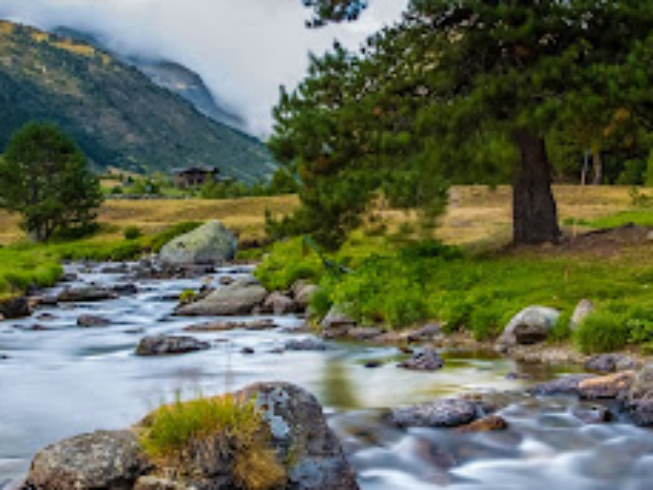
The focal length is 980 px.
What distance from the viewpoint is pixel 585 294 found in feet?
68.9

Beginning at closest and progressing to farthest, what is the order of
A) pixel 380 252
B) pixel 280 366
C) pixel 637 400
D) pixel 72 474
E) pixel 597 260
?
pixel 72 474 < pixel 637 400 < pixel 280 366 < pixel 597 260 < pixel 380 252

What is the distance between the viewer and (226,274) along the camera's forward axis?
4637 cm

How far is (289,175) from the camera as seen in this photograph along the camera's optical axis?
27.2 m

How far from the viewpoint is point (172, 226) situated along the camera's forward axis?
71739mm

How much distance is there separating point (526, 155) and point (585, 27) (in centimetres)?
389

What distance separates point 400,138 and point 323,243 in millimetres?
4752

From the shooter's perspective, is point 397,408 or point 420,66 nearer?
point 397,408

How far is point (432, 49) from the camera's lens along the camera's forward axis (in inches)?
1011

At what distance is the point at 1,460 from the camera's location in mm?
13223

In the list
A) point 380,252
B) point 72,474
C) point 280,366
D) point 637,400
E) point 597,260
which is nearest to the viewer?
point 72,474

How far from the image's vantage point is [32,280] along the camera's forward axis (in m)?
40.6

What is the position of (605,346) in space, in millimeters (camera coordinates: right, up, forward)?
(5203, -1871, 18005)

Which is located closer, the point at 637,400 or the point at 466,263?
the point at 637,400

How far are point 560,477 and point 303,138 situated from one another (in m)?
15.8

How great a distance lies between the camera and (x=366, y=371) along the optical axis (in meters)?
18.6

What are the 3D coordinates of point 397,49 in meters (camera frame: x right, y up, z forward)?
(1.91, 5.15, 25.78)

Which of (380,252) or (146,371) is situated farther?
(380,252)

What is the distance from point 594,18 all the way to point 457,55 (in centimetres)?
358

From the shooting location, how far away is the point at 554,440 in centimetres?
1283

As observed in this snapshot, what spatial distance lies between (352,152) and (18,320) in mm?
11971

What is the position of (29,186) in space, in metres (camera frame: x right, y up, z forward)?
(-21.43, 4.27, 72.38)

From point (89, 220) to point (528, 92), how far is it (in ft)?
182
